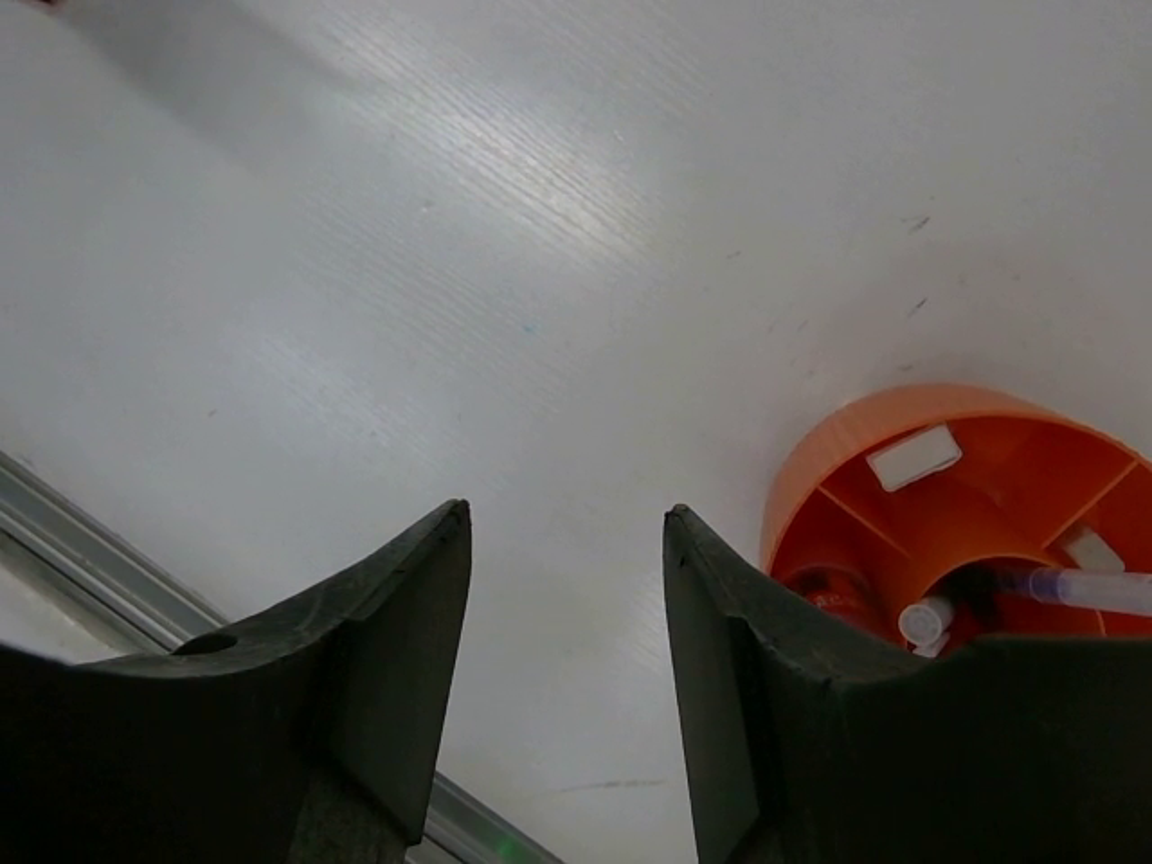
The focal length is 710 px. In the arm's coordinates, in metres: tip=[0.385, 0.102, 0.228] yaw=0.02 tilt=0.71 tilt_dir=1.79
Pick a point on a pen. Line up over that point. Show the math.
Pen: pixel (1080, 589)
Where the gripper would land: (655, 391)
Offset right in the picture ~ 0.137 m
Offset up in the picture ~ -0.037 m
Picture right, in the arm's axes = (cos(yaw), sin(yaw)) = (cos(0.02), sin(0.02)) = (1.000, 0.020)
Picture up, in the arm's axes = (-sin(yaw), cos(yaw)) = (-0.020, 1.000)
Move = offset right * picture right + offset up * picture up = 0.137 * (1.000, 0.020) + (-0.037) * (-0.020, 1.000) = (0.138, -0.034) m
Goal = tip + move = (0.385, 0.102) + (0.138, -0.034) = (0.523, 0.068) m
Length of the move = sqrt(0.138**2 + (-0.034)**2) = 0.142 m
Lined up already (within 0.02 m)? 0.142 >= 0.02, so no
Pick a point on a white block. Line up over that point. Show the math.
White block: pixel (913, 458)
Where the gripper would land: (655, 391)
Offset right in the picture ~ 0.102 m
Offset up in the picture ~ -0.011 m
Picture right, in the arm's axes = (cos(yaw), sin(yaw)) = (cos(0.02), sin(0.02)) = (1.000, 0.020)
Picture up, in the arm's axes = (-sin(yaw), cos(yaw)) = (-0.020, 1.000)
Move = offset right * picture right + offset up * picture up = 0.102 * (1.000, 0.020) + (-0.011) * (-0.020, 1.000) = (0.102, -0.009) m
Goal = tip + move = (0.385, 0.102) + (0.102, -0.009) = (0.487, 0.093) m
Length of the move = sqrt(0.102**2 + (-0.009)**2) = 0.102 m
Lined up already (within 0.02 m)? 0.102 >= 0.02, so no
